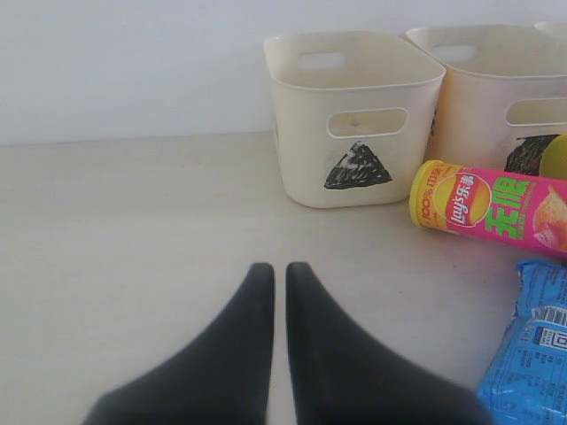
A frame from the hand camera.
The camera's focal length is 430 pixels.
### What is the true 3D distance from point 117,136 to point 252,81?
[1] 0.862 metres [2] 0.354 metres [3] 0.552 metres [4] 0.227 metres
[4]

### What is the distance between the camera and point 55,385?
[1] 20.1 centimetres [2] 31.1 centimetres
[2]

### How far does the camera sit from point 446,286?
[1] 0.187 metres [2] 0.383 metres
[2]

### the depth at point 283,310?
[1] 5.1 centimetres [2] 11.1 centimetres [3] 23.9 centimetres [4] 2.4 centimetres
[2]

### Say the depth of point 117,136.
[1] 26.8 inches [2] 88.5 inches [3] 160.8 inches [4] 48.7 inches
[1]

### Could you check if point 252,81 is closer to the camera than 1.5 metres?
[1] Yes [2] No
[1]

